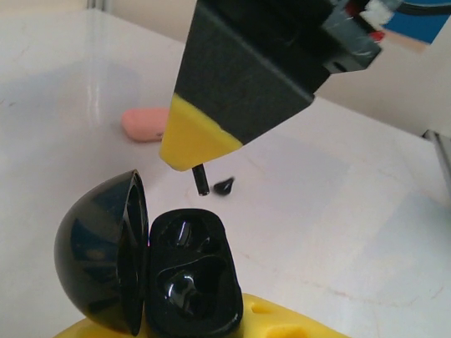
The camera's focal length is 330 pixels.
The glossy black charging case — depth? Measure in cm. No need to be exact. Tell me briefly. Depth: 8 cm.
What's the glossy black charging case's width? Measure in cm. No need to be exact. Tell me briefly. About 4 cm, judging by the image.
